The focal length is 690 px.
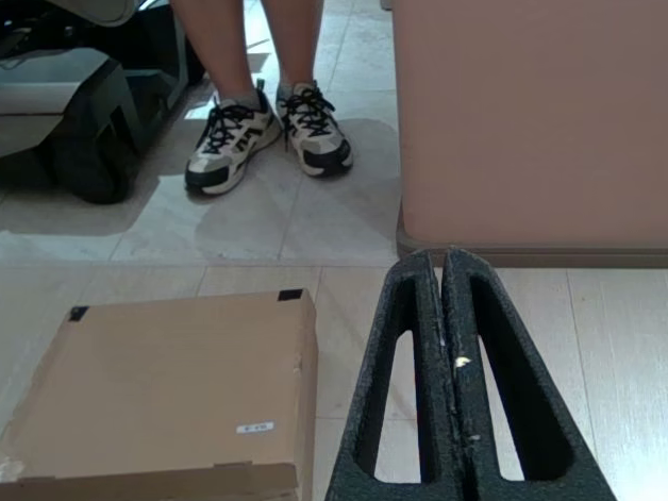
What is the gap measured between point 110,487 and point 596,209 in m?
0.773

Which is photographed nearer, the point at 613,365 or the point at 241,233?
the point at 613,365

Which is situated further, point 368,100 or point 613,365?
point 368,100

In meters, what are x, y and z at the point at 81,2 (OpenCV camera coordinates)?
(-0.463, -0.456, 1.328)

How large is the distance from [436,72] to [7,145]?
84.1 centimetres

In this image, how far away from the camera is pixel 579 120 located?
37.11 inches

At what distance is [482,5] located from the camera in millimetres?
869

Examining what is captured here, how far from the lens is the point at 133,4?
132.1cm

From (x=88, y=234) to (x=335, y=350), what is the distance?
57.3 centimetres

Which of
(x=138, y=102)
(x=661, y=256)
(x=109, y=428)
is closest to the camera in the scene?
(x=109, y=428)

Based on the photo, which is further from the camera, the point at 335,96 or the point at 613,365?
the point at 335,96

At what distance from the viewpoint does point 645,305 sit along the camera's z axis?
1.010 meters

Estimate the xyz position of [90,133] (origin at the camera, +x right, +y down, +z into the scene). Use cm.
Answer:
(-43.1, -20.7, 127.3)

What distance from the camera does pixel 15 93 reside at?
1265 millimetres

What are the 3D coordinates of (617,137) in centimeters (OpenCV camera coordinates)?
(39.9, -15.9, 95.0)

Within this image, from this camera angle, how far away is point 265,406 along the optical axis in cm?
77.9

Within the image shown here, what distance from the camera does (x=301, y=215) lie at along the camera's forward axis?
1.281 m

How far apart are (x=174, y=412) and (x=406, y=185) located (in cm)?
49.7

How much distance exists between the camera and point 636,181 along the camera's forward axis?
3.249 feet

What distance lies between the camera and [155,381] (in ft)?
2.745

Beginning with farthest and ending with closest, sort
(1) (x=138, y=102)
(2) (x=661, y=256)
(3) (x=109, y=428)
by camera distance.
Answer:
(1) (x=138, y=102) → (2) (x=661, y=256) → (3) (x=109, y=428)

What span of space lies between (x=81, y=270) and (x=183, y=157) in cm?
35.8

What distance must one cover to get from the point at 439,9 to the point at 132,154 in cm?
72.6
